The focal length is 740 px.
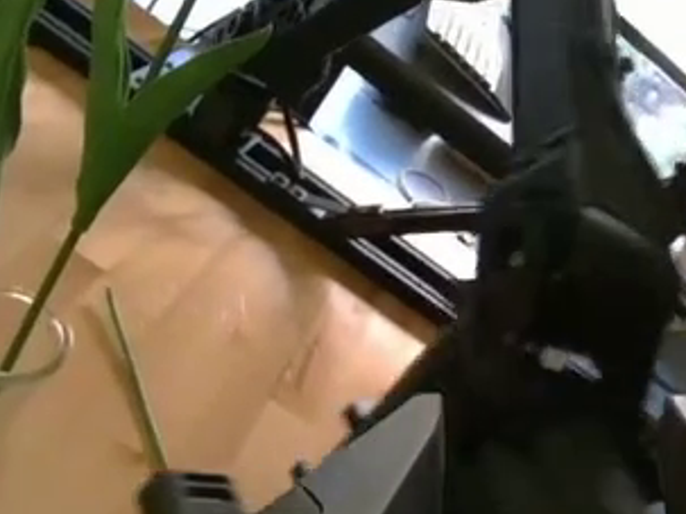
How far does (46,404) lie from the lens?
1.497 feet

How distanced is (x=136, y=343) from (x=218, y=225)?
0.166 meters

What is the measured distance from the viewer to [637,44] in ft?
11.006

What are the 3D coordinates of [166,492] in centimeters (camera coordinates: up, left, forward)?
(-9.7, 7.1, 31.0)

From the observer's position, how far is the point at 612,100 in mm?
295

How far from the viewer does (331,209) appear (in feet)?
2.382

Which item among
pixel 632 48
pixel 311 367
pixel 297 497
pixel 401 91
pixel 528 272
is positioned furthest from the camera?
pixel 632 48

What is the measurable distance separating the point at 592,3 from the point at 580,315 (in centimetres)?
15.4

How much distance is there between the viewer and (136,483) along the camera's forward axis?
0.449 m

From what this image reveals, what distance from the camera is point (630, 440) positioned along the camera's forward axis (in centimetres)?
24.9

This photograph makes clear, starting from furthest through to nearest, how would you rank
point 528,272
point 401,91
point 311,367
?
1. point 401,91
2. point 311,367
3. point 528,272

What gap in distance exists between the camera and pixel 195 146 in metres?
0.715

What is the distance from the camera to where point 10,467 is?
418mm

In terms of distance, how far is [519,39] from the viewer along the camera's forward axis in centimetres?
32.8

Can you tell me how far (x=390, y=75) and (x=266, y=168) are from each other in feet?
1.185

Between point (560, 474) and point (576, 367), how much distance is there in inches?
1.47

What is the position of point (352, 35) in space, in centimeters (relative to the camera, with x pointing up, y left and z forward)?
(16.6, -0.9, 56.8)

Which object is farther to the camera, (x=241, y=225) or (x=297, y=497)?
(x=241, y=225)

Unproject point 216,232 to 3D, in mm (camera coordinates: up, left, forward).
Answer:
(20, 104, 653)

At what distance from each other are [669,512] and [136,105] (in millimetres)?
256

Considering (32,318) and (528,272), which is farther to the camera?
(32,318)

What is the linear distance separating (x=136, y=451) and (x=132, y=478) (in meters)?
0.019

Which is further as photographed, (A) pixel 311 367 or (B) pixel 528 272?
(A) pixel 311 367
